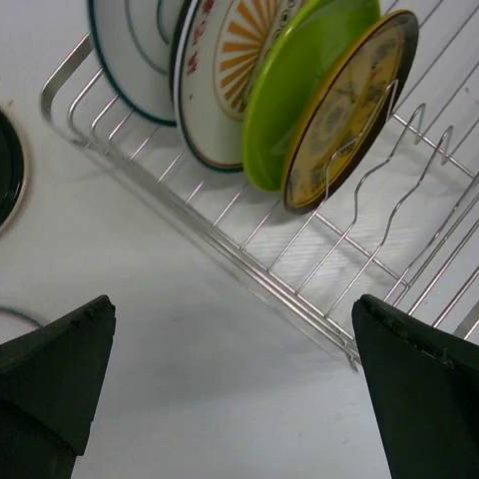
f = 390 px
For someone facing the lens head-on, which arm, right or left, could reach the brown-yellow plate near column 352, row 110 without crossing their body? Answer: left
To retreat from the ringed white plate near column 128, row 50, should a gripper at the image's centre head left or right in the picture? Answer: right
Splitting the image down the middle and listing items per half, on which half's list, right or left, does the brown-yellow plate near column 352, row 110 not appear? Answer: left
